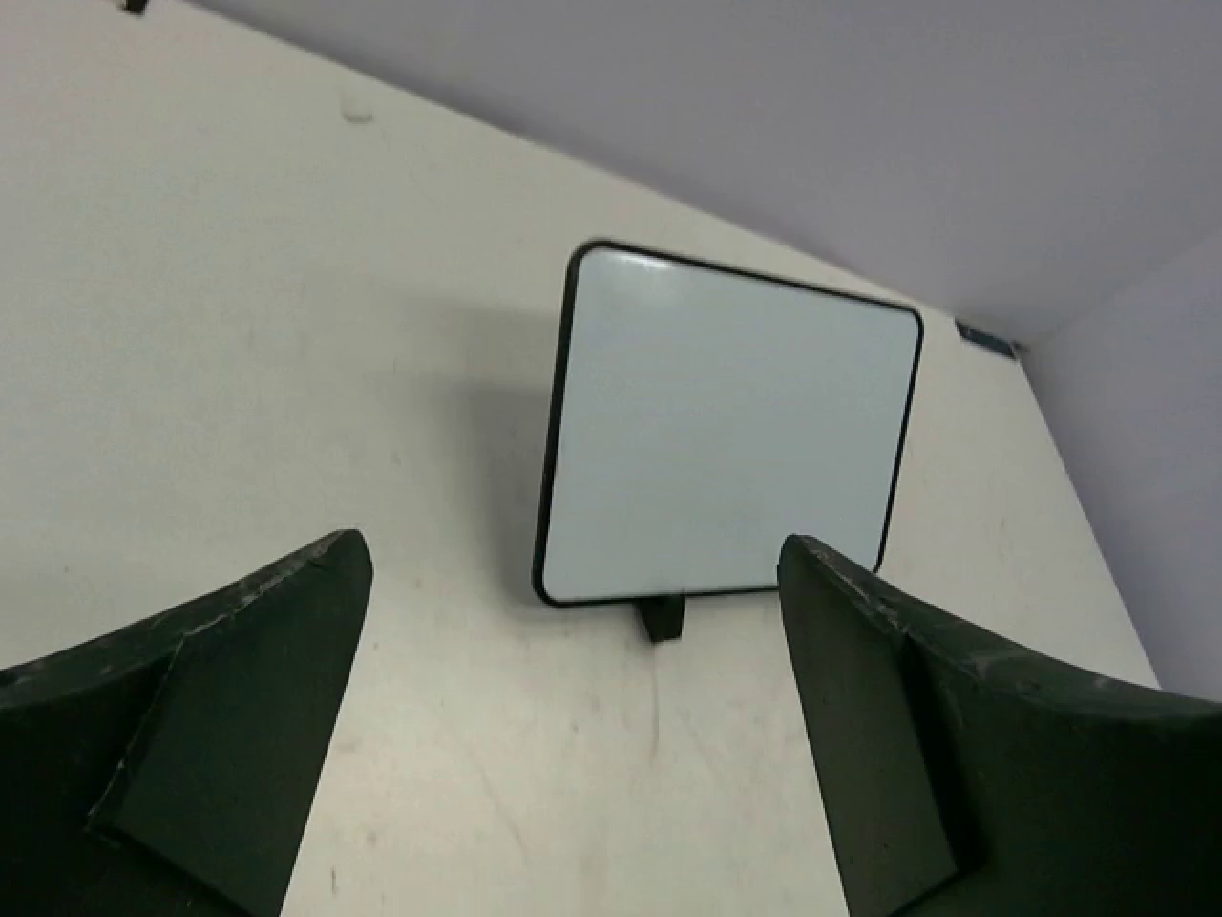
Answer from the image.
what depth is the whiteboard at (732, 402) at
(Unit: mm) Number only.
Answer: 472
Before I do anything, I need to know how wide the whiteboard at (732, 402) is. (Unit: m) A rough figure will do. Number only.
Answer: 0.21
